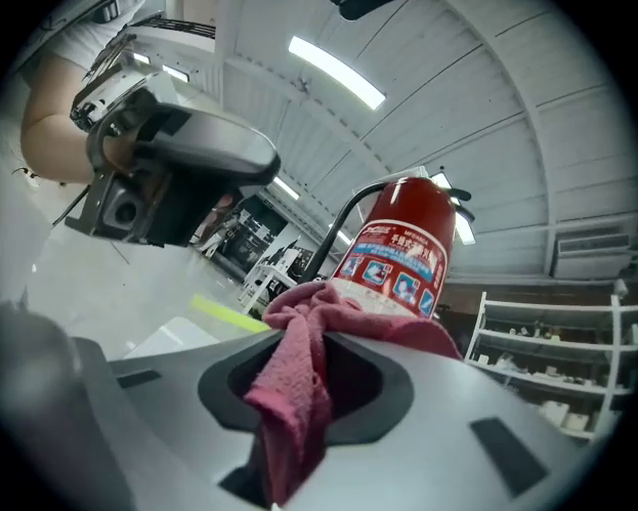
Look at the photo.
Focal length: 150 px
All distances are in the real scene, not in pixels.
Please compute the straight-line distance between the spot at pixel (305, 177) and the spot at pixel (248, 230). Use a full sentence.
The distance separating the spot at pixel (305, 177) and the spot at pixel (248, 230) is roughly 2.58m.

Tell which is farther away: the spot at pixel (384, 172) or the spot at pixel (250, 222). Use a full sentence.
Comparing the spot at pixel (384, 172) with the spot at pixel (250, 222), the object at greater depth is the spot at pixel (250, 222).

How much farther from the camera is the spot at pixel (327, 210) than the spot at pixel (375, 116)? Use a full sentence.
Measured from the camera, the spot at pixel (327, 210) sits behind the spot at pixel (375, 116) by 2.57m.

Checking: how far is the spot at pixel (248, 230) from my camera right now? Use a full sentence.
The range from the camera to the spot at pixel (248, 230) is 4.72m.

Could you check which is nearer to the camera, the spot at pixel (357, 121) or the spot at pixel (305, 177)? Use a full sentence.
Weighing the spot at pixel (357, 121) against the spot at pixel (305, 177) for camera distance, the nearer is the spot at pixel (357, 121).

